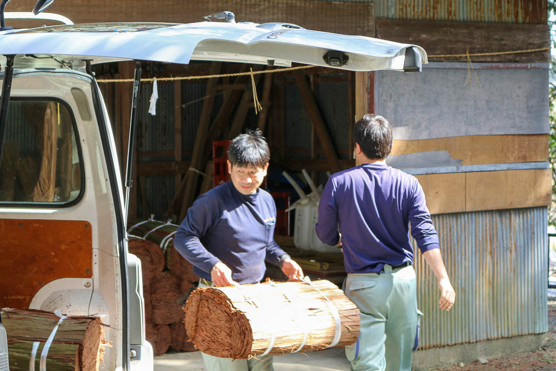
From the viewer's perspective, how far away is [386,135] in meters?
4.21

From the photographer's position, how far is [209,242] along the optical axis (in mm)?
4055

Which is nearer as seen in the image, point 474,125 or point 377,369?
point 377,369

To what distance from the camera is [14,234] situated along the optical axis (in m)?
3.89

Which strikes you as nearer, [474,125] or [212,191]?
[212,191]

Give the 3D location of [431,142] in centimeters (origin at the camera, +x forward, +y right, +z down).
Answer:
(670, 141, -40)

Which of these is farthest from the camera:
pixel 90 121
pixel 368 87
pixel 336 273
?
pixel 336 273

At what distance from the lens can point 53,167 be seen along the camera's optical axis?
4.08 metres

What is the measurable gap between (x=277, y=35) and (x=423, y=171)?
3.76 metres

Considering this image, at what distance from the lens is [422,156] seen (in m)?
6.64

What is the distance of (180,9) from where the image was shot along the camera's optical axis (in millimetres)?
5883

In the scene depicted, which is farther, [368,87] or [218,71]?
[218,71]

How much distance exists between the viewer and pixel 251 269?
4.08 metres

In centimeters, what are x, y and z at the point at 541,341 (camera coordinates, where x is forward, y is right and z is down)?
(754, 273, 161)

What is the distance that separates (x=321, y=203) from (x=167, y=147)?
24.1ft

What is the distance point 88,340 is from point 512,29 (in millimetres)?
5269

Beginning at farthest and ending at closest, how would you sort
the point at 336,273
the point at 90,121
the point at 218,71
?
1. the point at 218,71
2. the point at 336,273
3. the point at 90,121

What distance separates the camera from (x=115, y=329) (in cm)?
377

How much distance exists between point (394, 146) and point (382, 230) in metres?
2.53

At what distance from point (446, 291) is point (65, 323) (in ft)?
6.55

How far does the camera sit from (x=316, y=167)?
11180 millimetres

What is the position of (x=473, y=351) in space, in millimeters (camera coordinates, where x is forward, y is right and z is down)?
(7141, 1918, 1627)

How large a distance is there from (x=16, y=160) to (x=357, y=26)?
3275 mm
